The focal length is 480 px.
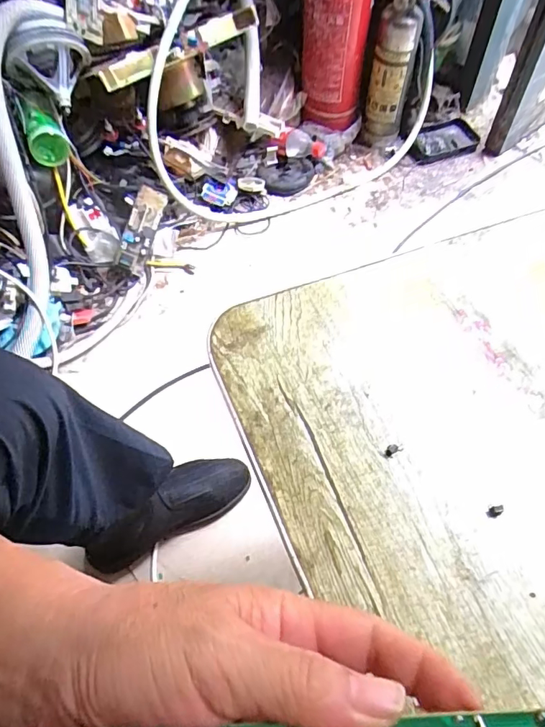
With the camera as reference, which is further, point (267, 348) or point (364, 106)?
point (364, 106)

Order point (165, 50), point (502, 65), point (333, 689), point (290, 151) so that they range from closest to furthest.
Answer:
point (333, 689)
point (165, 50)
point (290, 151)
point (502, 65)

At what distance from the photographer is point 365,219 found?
44.10 inches

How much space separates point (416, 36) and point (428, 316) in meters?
0.964

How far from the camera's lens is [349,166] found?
121.3 cm

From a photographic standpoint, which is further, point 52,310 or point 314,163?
point 314,163

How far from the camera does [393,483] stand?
29.8 cm

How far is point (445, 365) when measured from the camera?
34.9cm

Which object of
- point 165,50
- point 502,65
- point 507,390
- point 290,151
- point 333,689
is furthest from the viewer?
point 502,65

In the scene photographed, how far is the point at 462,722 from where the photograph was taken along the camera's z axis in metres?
0.157

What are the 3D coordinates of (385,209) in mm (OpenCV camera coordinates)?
(266, -361, 1145)

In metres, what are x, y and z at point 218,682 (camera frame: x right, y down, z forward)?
(-0.017, 0.101, 0.152)

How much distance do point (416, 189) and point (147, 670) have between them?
47.15 inches

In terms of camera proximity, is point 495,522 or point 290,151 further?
point 290,151

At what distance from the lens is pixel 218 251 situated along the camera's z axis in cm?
106.6

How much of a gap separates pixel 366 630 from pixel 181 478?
575 millimetres

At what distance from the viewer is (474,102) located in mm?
1290

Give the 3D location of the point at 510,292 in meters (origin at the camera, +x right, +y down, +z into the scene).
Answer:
(0.196, -0.058, 0.398)

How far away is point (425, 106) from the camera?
117.7 centimetres

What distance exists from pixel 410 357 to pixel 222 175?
34.79 inches

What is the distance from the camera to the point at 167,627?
0.533 ft

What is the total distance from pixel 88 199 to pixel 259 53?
1.633 feet

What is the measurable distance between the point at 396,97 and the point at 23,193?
0.839 m
